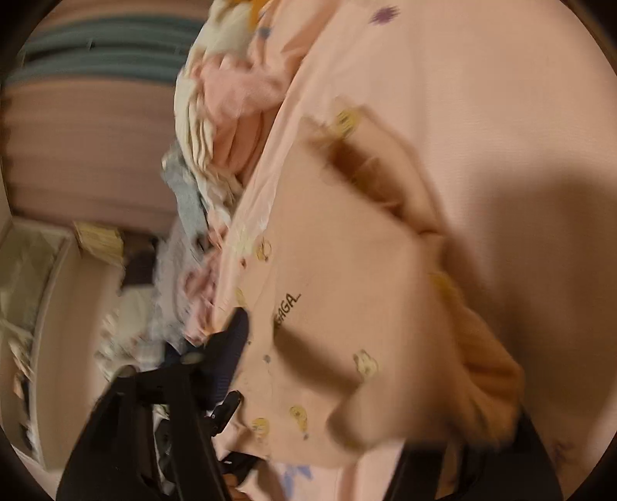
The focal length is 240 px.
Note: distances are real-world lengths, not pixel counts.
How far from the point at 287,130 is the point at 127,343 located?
4.391ft

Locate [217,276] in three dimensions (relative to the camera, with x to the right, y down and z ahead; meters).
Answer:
(-0.224, 0.061, 0.546)

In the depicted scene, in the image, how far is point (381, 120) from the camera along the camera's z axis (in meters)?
0.118

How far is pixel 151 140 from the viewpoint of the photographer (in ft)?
3.224

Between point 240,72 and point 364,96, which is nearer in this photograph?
point 364,96

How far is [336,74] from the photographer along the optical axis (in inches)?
6.71

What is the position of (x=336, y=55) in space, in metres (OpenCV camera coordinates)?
(0.027, -0.193, 0.172)

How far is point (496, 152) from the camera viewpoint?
0.200 ft

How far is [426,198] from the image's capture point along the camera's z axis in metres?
0.089

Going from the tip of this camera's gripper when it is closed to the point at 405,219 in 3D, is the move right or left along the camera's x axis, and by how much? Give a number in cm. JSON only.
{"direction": "right", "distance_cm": 4.1}

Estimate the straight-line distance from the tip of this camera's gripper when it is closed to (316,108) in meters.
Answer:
0.183

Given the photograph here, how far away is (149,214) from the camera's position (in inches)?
51.28

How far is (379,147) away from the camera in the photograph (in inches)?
4.47

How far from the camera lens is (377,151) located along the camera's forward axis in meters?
0.115

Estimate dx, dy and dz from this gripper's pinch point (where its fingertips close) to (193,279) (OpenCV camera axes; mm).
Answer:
(-292, 35, 415)

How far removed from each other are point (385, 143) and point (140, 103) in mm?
1332

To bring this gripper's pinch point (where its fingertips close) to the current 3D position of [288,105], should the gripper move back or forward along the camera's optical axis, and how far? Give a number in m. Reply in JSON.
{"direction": "forward", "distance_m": 0.120}

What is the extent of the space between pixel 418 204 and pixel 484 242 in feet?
0.112

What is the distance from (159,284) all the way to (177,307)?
12.41 inches

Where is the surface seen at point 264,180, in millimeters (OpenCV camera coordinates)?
(-59, -94, 300)

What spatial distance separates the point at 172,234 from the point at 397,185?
123.3cm

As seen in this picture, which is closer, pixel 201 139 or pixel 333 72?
pixel 333 72

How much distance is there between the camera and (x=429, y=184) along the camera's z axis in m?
0.089

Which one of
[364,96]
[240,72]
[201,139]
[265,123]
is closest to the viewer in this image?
[364,96]

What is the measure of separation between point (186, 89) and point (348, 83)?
0.271 m

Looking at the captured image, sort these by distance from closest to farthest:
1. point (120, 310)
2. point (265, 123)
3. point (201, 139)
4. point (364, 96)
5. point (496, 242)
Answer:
point (496, 242) → point (364, 96) → point (201, 139) → point (265, 123) → point (120, 310)
